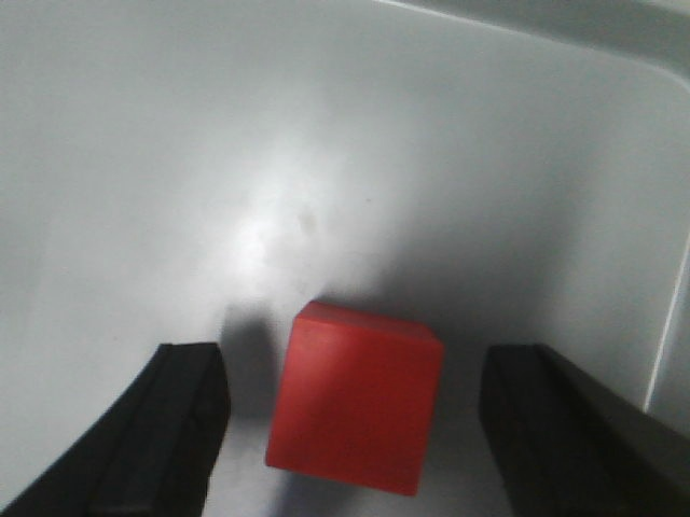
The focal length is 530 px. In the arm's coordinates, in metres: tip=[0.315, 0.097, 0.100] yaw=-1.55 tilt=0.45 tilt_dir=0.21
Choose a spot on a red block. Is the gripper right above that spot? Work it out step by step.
Red block: pixel (360, 372)
Where the gripper would land: (346, 371)
Offset right in the image ≈ 0.003 m
Offset up in the image ≈ 0.000 m
Image right, in the arm's axes = (cos(yaw), sin(yaw)) = (cos(-1.55), sin(-1.55)) = (0.021, -1.000)
Image up, in the arm's axes = (-sin(yaw), cos(yaw)) = (1.000, 0.021)
Move = offset right × image right + offset up × image up = 0.003 × (0.021, -1.000) + 0.000 × (1.000, 0.021) = (0.000, -0.003) m
Target = tip + move = (0.315, 0.097) + (0.000, -0.003) = (0.315, 0.094) m
Length of the move = √(0.000² + (-0.003)²) = 0.003 m
Lined up (within 0.02 m)? 0.003 < 0.02, so yes
